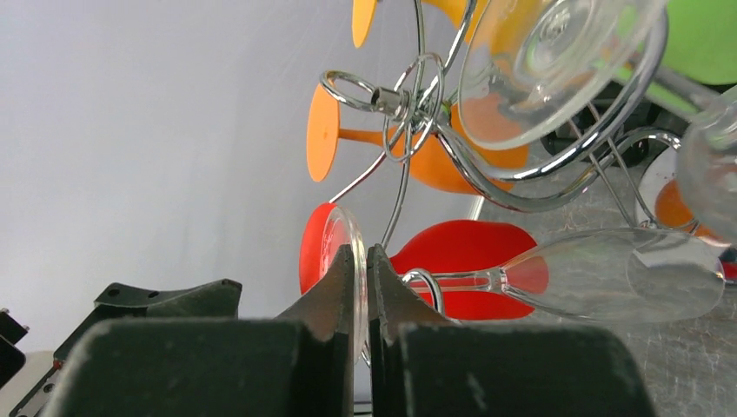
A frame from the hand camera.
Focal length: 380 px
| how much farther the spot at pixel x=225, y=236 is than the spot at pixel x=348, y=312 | 50.3 centimeters. |
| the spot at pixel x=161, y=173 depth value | 52.7 centimeters. |
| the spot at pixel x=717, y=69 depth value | 17.5 centimeters. |
